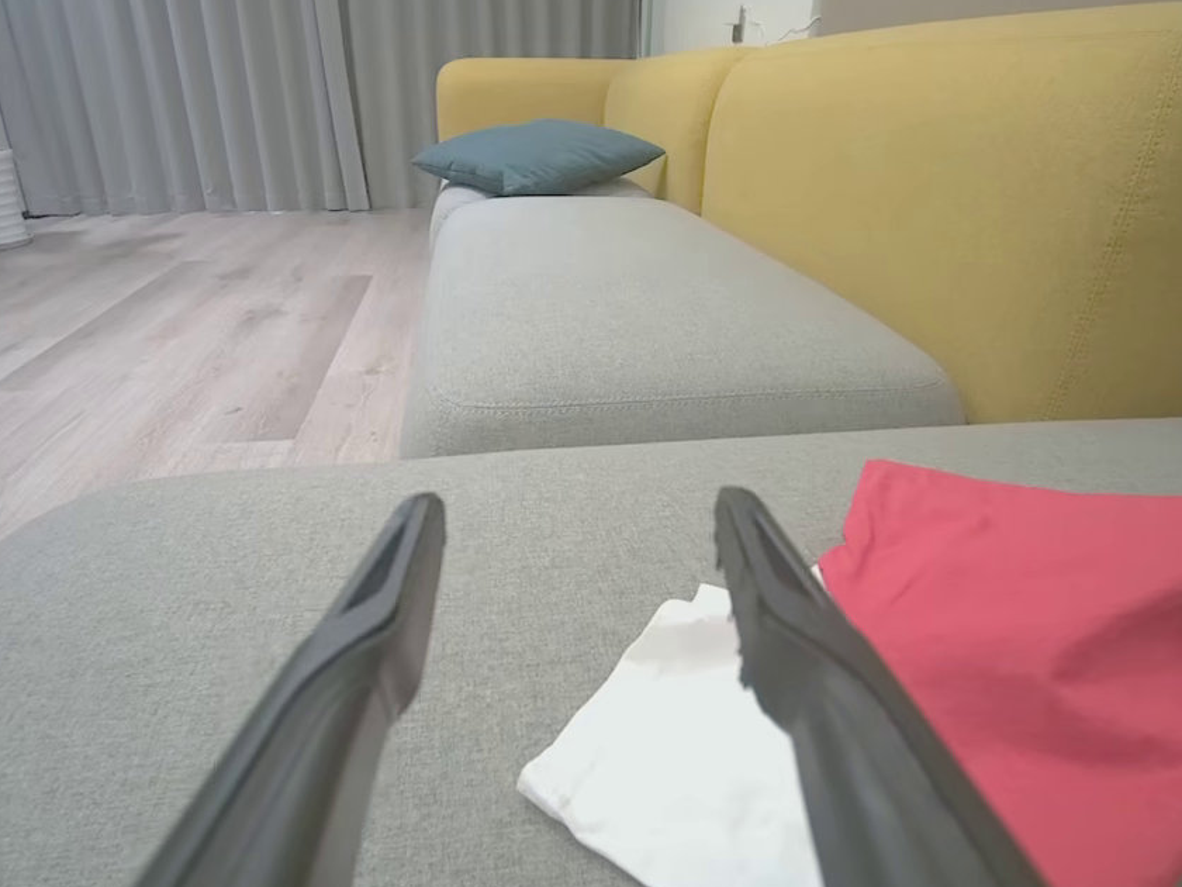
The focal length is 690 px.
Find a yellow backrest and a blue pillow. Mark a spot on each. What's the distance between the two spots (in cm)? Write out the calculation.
Yellow backrest: at (1072, 185), depth ≈ 59.9 cm
Blue pillow: at (548, 156), depth ≈ 161.8 cm
Difference across the image ≈ 68.6 cm
Depth difference = 161.8 − 59.9 = 101.9 cm
Total distance = √(difference across the image² + depth difference²) = √(68.6² + 101.9²) = 122.8 cm
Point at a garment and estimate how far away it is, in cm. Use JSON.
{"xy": [1085, 621], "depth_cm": 21.1}
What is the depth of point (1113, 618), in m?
0.205
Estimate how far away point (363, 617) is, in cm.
7.9
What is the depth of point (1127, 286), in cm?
58.8
